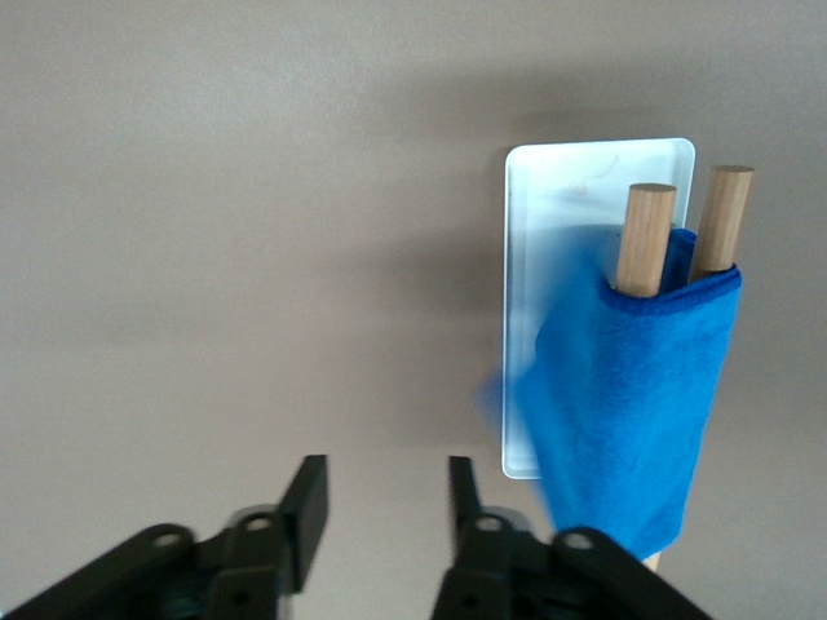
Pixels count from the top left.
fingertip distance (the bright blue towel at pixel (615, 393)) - 0.101 m
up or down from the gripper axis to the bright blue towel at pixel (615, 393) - up
